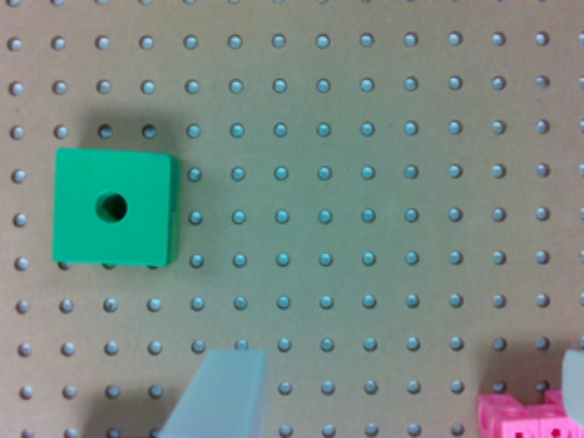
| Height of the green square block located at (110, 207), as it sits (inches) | 1.3 |
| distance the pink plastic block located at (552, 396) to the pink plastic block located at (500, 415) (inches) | 1.7 |
